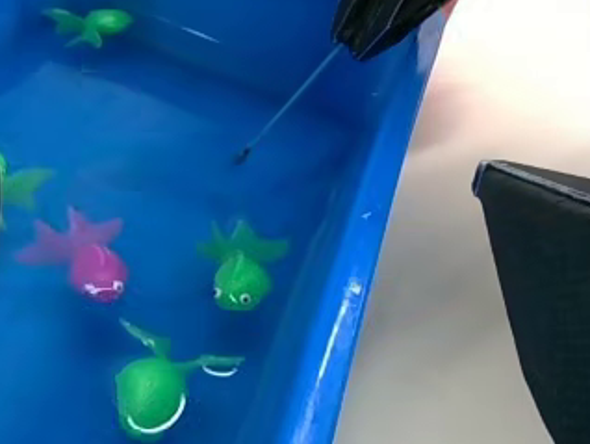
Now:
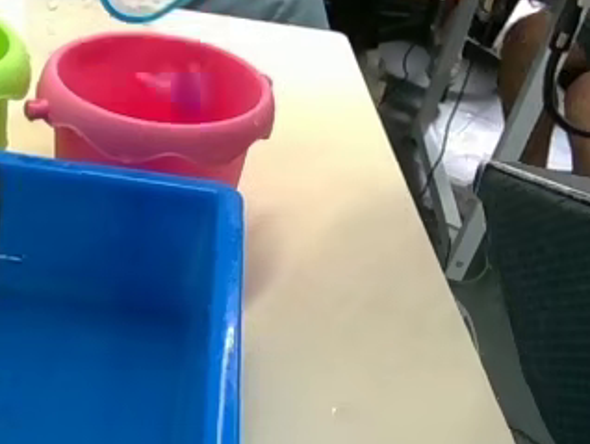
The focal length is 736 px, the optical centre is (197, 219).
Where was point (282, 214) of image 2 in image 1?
[477, 89]
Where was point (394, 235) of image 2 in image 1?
[587, 134]
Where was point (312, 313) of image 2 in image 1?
hidden
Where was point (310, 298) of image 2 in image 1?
hidden
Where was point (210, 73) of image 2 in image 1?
out of view
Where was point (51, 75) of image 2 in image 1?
out of view
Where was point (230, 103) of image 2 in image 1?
out of view
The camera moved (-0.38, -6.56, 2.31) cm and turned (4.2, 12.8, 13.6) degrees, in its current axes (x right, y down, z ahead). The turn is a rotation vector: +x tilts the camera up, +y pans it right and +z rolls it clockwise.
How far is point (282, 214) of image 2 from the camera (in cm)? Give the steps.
Same point in image 1: (477, 89)
Lens distortion: small
Without the rotation = (477, 89) rotated by (-4.2, -12.8, -13.6) degrees = (271, 110)
Shift in y = 110 - 214 = -104 px
Pixels from centre = 110 - 219 = -109 px
Depth = (focal length * move down - pixels from centre * move ahead) / shift = (736 * (-6.56) - (-109) * 2.31) / (-104) = (-4828.16 - (-251.79)) / (-104) = -4576.37 / (-104) = 44.0 cm
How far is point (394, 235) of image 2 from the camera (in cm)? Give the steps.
Same point in image 1: (587, 134)
Lens distortion: too large to triangulate
Depth: about 43.4 cm
